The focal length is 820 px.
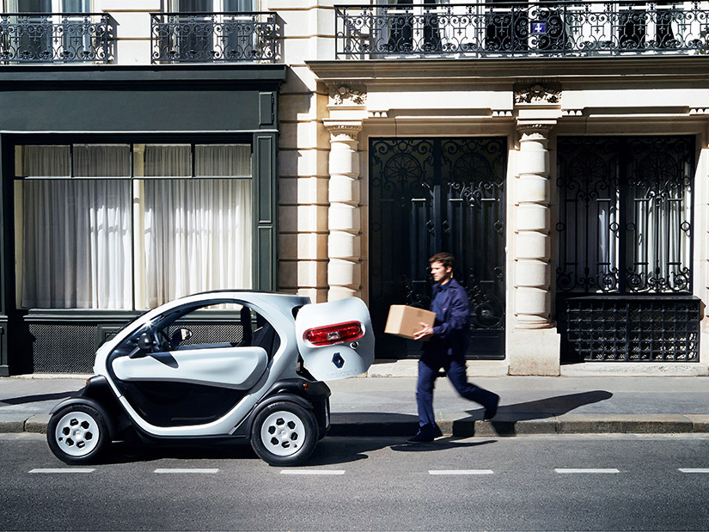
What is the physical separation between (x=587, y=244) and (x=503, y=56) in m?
3.07

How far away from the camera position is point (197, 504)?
6.06 metres

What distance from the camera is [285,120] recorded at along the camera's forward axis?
1190 centimetres

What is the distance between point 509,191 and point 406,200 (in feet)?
4.95

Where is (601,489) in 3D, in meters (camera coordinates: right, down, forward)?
(1.91, 1.73, 6.37)

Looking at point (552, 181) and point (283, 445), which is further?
point (552, 181)

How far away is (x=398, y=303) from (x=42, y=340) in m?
5.27

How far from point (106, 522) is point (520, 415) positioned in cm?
472

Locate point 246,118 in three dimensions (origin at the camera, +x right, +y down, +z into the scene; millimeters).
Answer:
(-1541, -2103, 11734)

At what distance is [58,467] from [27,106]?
21.3 ft

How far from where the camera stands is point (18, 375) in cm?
1202

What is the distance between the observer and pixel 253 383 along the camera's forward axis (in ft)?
23.8

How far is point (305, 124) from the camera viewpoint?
1192cm

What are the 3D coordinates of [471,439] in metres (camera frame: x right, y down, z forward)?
(1.18, 1.75, 8.32)

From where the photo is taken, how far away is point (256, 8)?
39.6ft

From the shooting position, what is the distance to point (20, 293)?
40.5 ft

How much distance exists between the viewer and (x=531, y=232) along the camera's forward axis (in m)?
11.7

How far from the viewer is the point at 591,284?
12.4 meters

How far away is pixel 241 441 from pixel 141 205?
5.72m

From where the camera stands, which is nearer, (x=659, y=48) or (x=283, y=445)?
(x=283, y=445)
